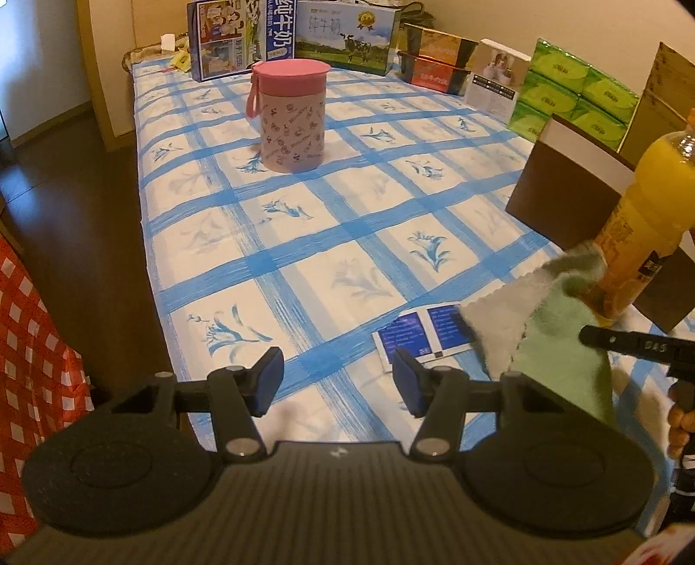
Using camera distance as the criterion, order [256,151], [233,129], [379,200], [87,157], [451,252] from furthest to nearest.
[87,157]
[233,129]
[256,151]
[379,200]
[451,252]

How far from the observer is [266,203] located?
14.33 inches

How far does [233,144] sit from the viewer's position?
1.467 ft

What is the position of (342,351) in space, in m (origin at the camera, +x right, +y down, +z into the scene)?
(0.003, 0.061, 0.257)

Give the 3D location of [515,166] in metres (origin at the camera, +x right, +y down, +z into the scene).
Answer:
(0.327, -0.200, 0.510)

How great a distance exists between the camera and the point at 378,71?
2.545ft

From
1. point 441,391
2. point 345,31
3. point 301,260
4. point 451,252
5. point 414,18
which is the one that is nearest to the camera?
point 441,391

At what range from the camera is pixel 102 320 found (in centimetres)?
81.1

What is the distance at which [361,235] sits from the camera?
1.131 feet

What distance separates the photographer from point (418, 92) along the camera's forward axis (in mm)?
706

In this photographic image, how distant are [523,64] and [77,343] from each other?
143.3 centimetres

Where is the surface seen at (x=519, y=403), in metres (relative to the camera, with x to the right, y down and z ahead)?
(0.049, 0.035, 0.073)

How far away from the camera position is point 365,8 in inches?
25.34

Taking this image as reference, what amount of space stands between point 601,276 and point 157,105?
0.836m

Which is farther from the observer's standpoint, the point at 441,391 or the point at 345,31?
the point at 345,31

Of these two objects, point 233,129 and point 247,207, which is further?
point 233,129

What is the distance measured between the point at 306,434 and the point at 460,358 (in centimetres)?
14.4

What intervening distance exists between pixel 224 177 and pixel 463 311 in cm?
32.8

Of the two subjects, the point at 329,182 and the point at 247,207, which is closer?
the point at 247,207

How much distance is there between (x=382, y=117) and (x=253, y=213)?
35.5 centimetres

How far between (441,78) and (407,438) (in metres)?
0.851

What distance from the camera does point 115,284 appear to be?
89.6 cm

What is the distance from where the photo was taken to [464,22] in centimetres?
108.6
